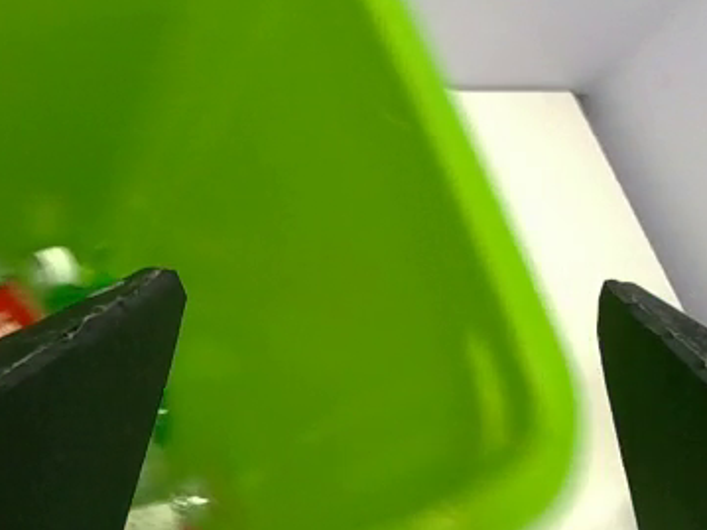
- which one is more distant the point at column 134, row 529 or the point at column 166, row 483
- the point at column 166, row 483
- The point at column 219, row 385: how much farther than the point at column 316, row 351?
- approximately 9.6 cm
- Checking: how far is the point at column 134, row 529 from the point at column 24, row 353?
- approximately 29.9 cm
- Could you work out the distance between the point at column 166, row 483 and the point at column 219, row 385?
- approximately 10.8 cm
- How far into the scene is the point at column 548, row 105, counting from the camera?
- approximately 93.0 cm
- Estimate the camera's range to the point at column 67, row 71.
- approximately 38.7 cm
